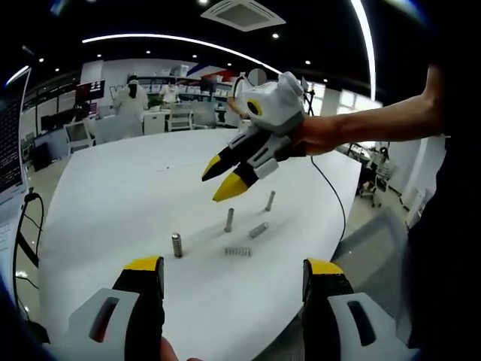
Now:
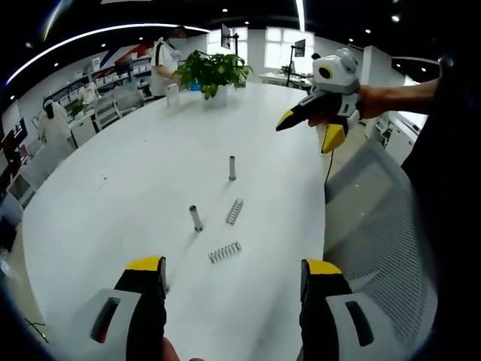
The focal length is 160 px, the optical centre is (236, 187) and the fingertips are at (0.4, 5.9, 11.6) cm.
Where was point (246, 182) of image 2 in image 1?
[277, 215]
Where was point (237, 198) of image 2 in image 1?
[265, 222]
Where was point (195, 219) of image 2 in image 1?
[228, 221]
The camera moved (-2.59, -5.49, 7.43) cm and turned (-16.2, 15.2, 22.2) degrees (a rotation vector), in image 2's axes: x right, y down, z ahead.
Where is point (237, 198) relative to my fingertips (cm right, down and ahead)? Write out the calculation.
Same point in image 1: (265, 222)
Lens distortion: small
With the camera's turn undone = (265, 222) rotated by (16.2, -15.2, -22.2) degrees = (225, 172)
Parallax in y = 172 - 198 = -26 px
Pixels from centre = 172 - 187 = -15 px
Depth = (focal length · move down - pixels from centre · move ahead) / parallax = (160 · (-5.49) - (-15) · 7.43) / (-26) = (-878.4 - (-111.45)) / (-26) = -766.95 / (-26) = 29.5 cm
Right of the camera = (x - centre x) · depth / focal length = (237 - 236) · 29.5 / 160 = 0.2 cm
Down from the camera = (y - centre y) · depth / focal length = (198 - 187) · 29.5 / 160 = 2.0 cm
Offset = (right, down, depth) - fingertips = (0.2, 2.0, 29.5) - (0.4, 5.9, 11.6) = (-0.2, -3.9, 17.9) cm
If I closed now, would that point be between the fingertips? no
